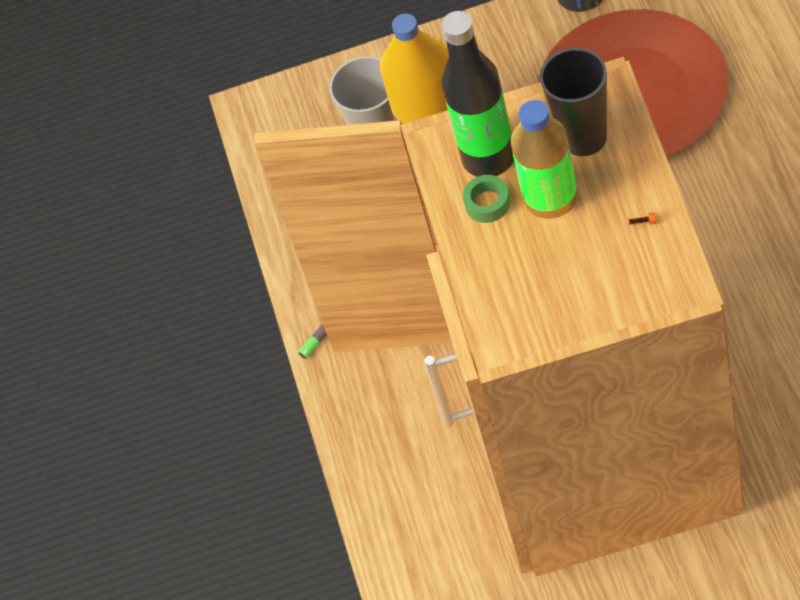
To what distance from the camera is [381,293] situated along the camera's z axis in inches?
114.00

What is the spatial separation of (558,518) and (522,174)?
1.486 ft

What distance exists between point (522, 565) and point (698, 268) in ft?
1.69

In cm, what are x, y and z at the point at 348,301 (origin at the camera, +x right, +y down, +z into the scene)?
(-6.3, 0.2, 291.3)

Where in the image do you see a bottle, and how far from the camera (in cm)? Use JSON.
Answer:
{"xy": [475, 101], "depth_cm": 243.8}

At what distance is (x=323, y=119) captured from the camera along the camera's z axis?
321.9 cm

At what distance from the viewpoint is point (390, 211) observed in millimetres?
2743

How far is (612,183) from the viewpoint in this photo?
99.31 inches

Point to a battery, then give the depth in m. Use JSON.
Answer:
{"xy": [312, 342], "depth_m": 3.017}

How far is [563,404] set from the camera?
2.50 metres

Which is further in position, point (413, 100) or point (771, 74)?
point (771, 74)

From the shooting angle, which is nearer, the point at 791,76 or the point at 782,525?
the point at 782,525

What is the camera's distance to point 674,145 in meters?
3.08

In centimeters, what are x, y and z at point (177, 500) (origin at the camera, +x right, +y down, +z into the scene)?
(-37.3, 33.6, 397.8)

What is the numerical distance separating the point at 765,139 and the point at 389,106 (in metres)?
0.49

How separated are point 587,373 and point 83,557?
1698 millimetres

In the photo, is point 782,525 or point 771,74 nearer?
point 782,525

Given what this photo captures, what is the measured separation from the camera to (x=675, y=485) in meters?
2.71

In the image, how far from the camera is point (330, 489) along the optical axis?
291.7cm
